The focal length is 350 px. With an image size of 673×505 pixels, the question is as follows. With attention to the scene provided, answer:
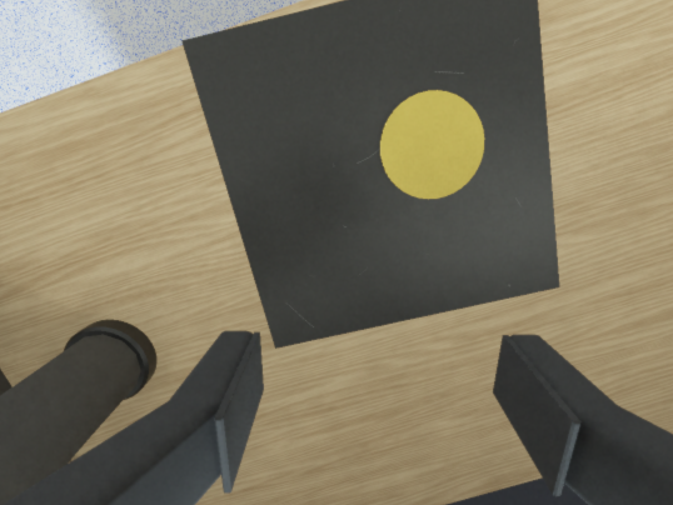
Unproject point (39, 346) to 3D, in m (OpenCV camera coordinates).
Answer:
(-0.326, 0.104, 0.394)

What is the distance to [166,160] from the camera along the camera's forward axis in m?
0.345

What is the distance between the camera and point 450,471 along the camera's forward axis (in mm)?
438

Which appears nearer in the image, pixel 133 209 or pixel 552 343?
pixel 133 209

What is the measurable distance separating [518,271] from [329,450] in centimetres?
30.6

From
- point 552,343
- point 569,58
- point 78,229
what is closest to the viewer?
point 569,58

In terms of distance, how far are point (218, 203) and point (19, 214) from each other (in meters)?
0.199

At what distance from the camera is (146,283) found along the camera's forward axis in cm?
37.6

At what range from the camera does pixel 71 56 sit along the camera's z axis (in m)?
1.093

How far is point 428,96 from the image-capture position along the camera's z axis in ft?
1.067

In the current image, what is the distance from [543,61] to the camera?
0.322 metres

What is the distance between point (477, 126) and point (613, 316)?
0.871 ft

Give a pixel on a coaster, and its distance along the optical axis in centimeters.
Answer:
[432, 144], 33.6 centimeters

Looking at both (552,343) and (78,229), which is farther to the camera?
(552,343)

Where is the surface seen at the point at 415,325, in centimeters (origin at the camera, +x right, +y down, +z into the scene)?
(8.9, 8.1, 38.8)

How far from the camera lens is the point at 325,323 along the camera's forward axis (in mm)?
387

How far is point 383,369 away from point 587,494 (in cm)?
35.2

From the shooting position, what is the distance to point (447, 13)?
312 millimetres
